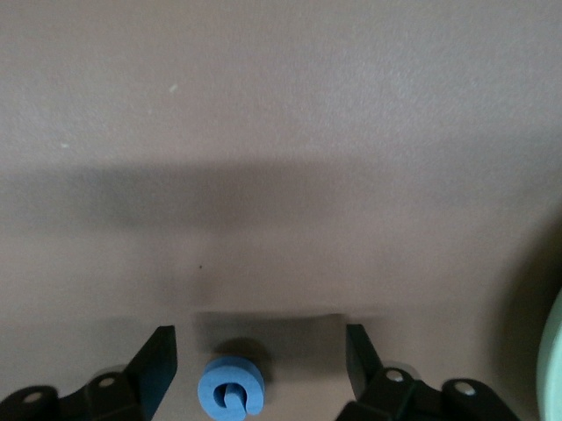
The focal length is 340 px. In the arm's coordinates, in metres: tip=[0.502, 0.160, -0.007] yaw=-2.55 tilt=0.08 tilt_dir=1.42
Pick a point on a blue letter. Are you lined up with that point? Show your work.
Blue letter: pixel (229, 391)
Going straight down, the gripper lands at: (260, 335)
Offset right in the image ≈ -0.015 m
Offset up in the image ≈ -0.024 m
Image right, in the arm's axes = (cos(yaw), sin(yaw)) = (cos(-2.55), sin(-2.55)) = (-0.830, -0.558)
Image up, in the arm's axes = (-sin(yaw), cos(yaw)) = (0.558, -0.830)
Move = offset right · image right + offset up · image up = -0.015 · (-0.830, -0.558) + (-0.024) · (0.558, -0.830) = (-0.001, 0.028) m
Target = tip + move = (0.502, 0.160) + (-0.001, 0.028) = (0.501, 0.188) m
Length of the move = √((-0.001)² + 0.028²) = 0.028 m
Lined up (within 0.02 m)? 0.028 ≥ 0.02, so no
